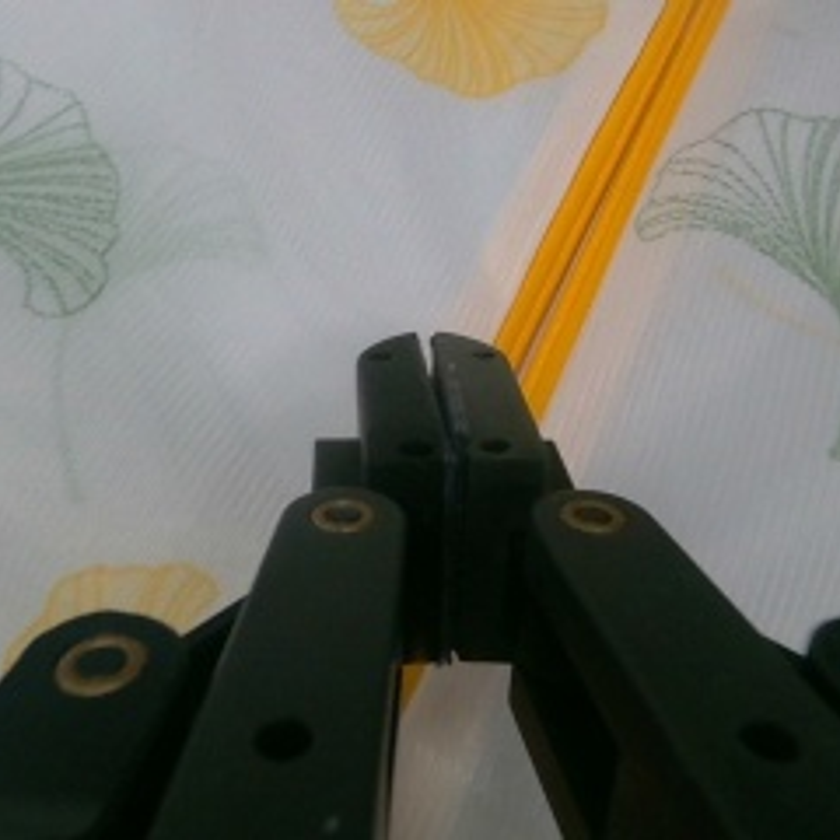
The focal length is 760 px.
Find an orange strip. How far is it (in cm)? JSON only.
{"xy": [610, 159], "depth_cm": 13.5}
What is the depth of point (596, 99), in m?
0.14
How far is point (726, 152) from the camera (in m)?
0.14
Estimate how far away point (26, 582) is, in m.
0.10
